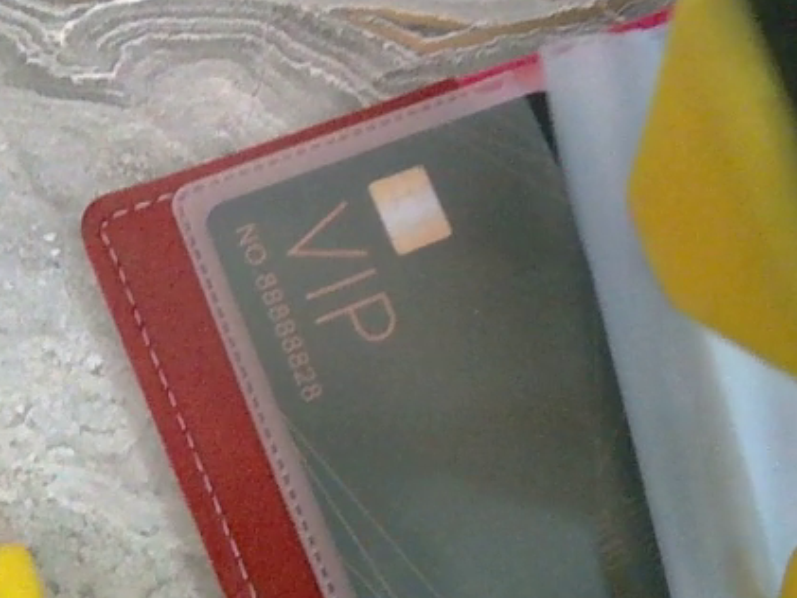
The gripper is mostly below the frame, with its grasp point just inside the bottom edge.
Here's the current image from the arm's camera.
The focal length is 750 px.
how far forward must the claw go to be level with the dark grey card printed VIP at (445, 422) 1.7 centimeters
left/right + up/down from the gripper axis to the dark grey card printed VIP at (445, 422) 0.5 centimeters right, 1.4 centimeters up
